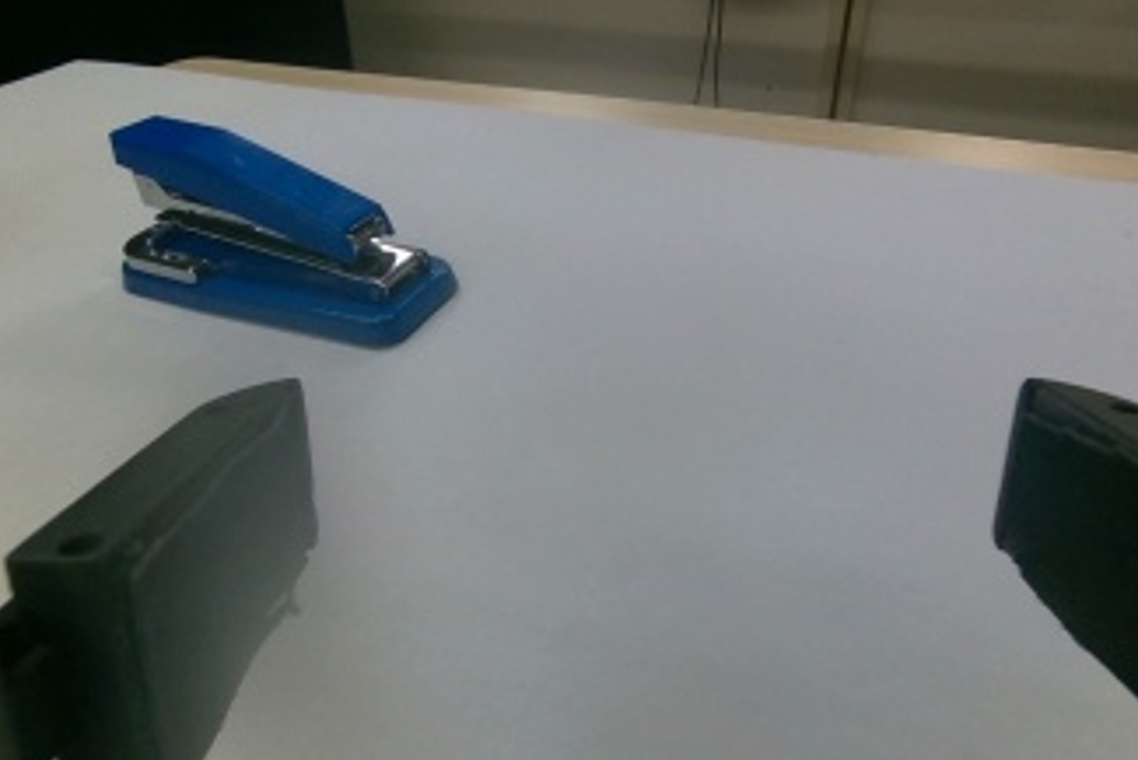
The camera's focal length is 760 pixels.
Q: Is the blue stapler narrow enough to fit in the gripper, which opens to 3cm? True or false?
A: false
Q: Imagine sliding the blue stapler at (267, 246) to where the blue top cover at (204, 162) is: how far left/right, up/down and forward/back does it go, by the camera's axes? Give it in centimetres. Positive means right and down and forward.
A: (-1.8, -2.8, -1.0)
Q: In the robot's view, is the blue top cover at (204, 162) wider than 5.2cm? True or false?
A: false
